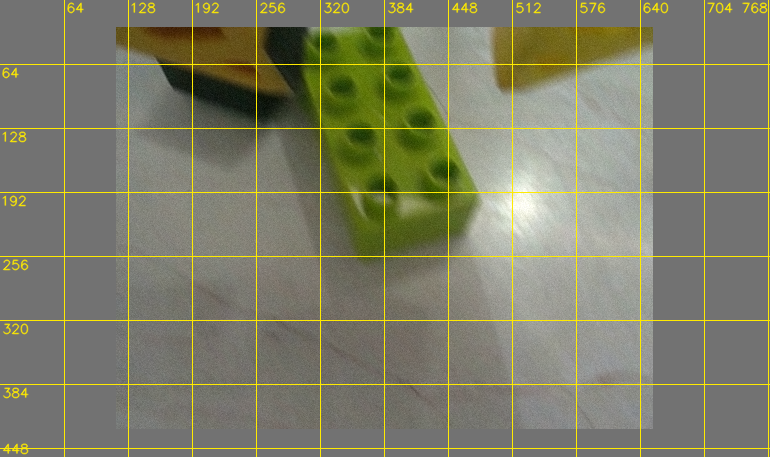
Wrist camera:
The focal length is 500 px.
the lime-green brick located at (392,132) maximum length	6 cm
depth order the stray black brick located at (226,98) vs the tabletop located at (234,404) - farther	the stray black brick
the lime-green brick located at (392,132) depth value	13 cm
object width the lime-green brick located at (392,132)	3 cm
